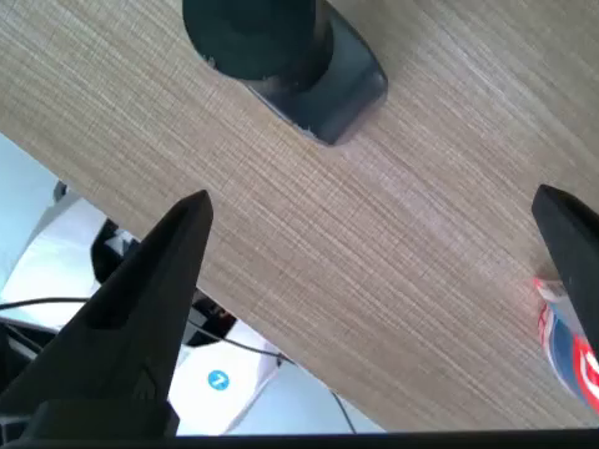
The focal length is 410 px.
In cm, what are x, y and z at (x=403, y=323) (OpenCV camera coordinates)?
(6.7, 6.3, 25.4)

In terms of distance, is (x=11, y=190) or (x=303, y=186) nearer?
(x=303, y=186)

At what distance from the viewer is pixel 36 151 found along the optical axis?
26.3 centimetres

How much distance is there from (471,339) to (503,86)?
0.154 m

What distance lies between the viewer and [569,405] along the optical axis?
0.249 m

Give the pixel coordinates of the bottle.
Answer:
(282,50)

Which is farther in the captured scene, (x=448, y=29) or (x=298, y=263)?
(x=298, y=263)

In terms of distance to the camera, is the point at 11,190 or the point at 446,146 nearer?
the point at 446,146

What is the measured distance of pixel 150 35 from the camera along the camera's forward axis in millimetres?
237

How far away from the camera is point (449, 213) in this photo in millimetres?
234

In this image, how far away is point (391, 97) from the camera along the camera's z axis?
0.225 metres

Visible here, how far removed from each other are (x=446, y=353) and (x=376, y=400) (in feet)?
0.186

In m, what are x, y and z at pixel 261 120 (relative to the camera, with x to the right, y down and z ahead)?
(-0.021, -0.061, 0.239)

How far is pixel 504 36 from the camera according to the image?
208 millimetres

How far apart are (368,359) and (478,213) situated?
11.6cm

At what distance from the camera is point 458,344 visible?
9.90 inches

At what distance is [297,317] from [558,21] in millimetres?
224

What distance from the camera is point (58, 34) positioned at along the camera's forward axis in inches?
9.68
